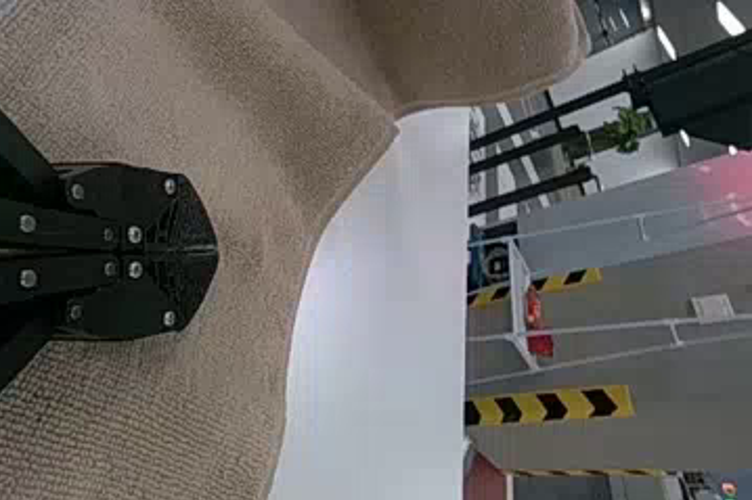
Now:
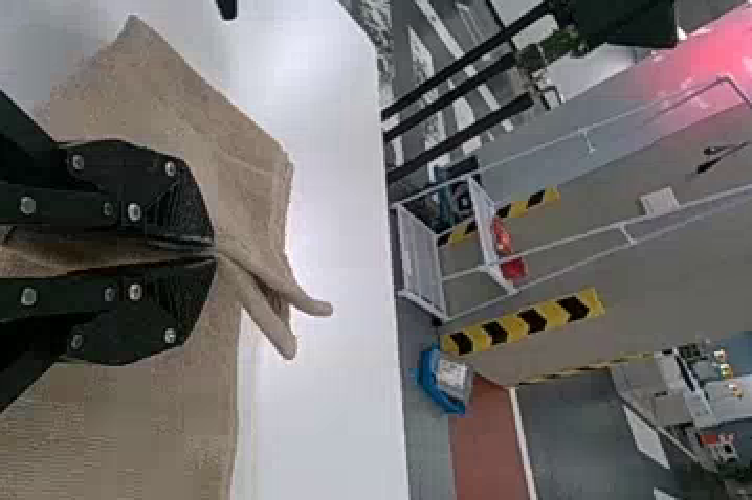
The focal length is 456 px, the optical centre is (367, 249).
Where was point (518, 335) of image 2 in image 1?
[532, 419]
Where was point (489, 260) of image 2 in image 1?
[517, 330]
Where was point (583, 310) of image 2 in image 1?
[610, 407]
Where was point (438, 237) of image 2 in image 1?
[467, 295]
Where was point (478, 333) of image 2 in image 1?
[489, 406]
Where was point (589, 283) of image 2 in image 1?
[622, 379]
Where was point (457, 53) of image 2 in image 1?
[507, 120]
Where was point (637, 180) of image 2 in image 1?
[691, 280]
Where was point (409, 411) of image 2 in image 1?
hidden
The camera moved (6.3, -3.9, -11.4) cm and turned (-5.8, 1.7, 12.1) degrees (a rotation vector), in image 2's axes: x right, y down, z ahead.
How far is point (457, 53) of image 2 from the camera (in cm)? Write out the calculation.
In image 1: (507, 120)
Lens distortion: small
Corrected for the turn = (507, 120) rotated by (5.8, -1.7, -12.1) degrees = (462, 44)
Disparity in y = 44 - 53 = -9 px, too small to triangulate
Depth by eye ≈ 576.2 cm
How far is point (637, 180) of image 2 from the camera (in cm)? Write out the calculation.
In image 1: (691, 280)
Lens distortion: small
Corrected for the turn = (691, 280) rotated by (5.8, -1.7, -12.1) degrees = (667, 168)
Disparity in x = 667 - 637 = 30 px
Pixels from centre = 667 - 367 = 300 px
Depth = (focal length * move right - pixels from centre * move ahead) / disparity = (456 * 6.3 - 300 * (-11.4)) / 30 = (2872.8 - (-3420)) / 30 = 6292.8 / 30 = 209.8 cm
